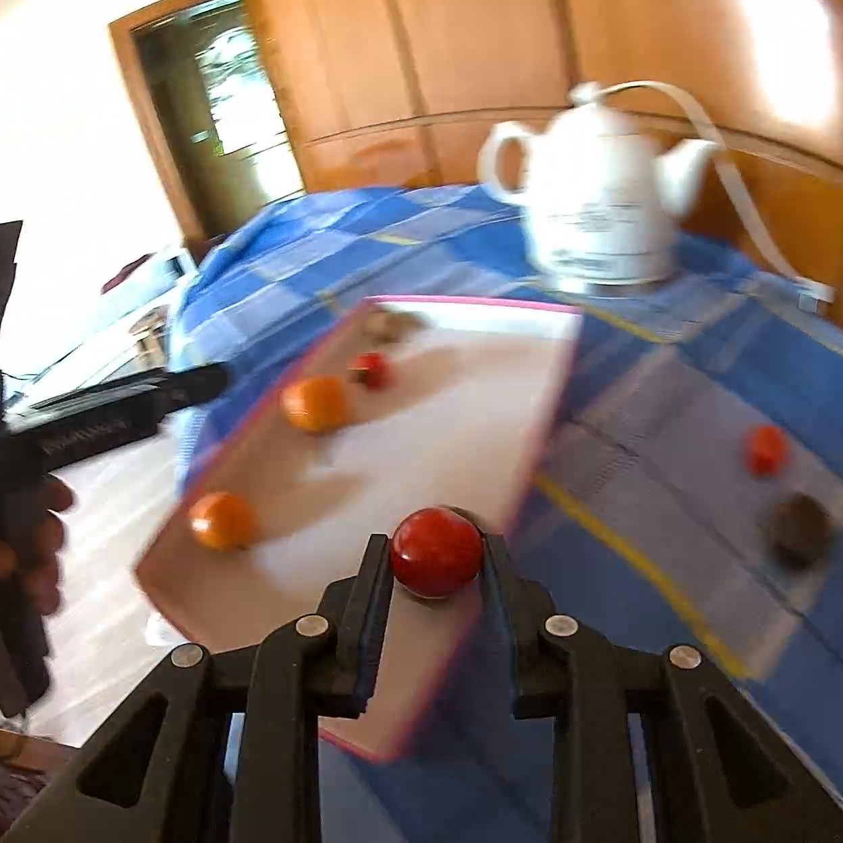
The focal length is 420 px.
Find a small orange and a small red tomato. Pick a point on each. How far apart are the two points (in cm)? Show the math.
Small orange: at (314, 404), depth: about 26.0 cm
Small red tomato: at (434, 544), depth: about 10.6 cm
Gap across the image: about 9.1 cm
Depth gap = 26.0 - 10.6 = 15.4 cm
Total distance = sqrt(gap across the image^2 + depth gap^2) = sqrt(9.1^2 + 15.4^2) = 17.9 cm
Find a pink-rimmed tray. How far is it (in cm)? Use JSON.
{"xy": [457, 431], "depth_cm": 25.7}
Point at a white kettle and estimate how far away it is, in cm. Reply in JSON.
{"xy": [596, 198], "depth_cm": 28.3}
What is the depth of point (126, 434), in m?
0.119
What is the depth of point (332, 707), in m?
0.064
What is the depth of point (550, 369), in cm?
28.0
